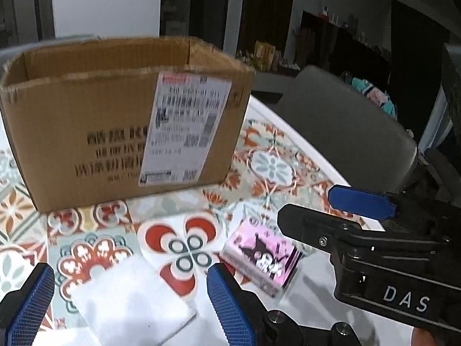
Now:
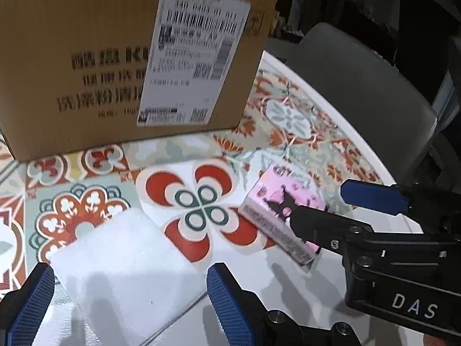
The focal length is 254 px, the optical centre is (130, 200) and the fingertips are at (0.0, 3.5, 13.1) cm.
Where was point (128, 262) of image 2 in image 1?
[131, 295]
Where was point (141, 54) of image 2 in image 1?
[141, 131]
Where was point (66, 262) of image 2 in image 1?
[82, 296]
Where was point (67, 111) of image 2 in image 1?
[83, 175]
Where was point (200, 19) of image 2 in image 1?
[189, 100]
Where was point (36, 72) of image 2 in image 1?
[59, 147]
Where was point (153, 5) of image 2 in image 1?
[151, 92]
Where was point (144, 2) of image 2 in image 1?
[144, 90]
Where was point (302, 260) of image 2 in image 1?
[272, 293]
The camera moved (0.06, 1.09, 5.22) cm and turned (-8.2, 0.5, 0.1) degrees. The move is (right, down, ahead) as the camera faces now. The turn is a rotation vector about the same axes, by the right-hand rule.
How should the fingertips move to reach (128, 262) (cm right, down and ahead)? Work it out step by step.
Match in image 1: (131, 295)
Lens distortion: small
Corrected for the turn = (131, 295) rotated by (8.2, -0.5, -0.1) degrees = (129, 255)
Parallax in y = 255 - 262 = -7 px, too small to triangulate
Depth ≈ 16.2 cm
Right of the camera = (x - centre x) · depth / focal length = (128 - 130) · 16.2 / 254 = -0.1 cm
Down from the camera = (y - centre y) · depth / focal length = (262 - 200) · 16.2 / 254 = 4.0 cm
From the fingertips = (right, down, depth) - fingertips = (-0.1, 4.0, 16.2) - (0.0, 3.5, 13.1) = (-0.1, 0.5, 3.1) cm
Would the fingertips close on that exact spot? no
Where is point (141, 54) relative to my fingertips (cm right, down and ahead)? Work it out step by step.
Match in image 1: (141, 131)
Lens distortion: too large to triangulate
Depth ≈ 15.7 cm
Right of the camera ≈ 0.7 cm
Down from the camera ≈ -10.3 cm
From the fingertips = (right, down, depth) - fingertips = (0.7, -10.3, 15.7) - (0.0, 3.5, 13.1) = (0.7, -13.8, 2.6) cm
Would the fingertips close on that exact spot? no
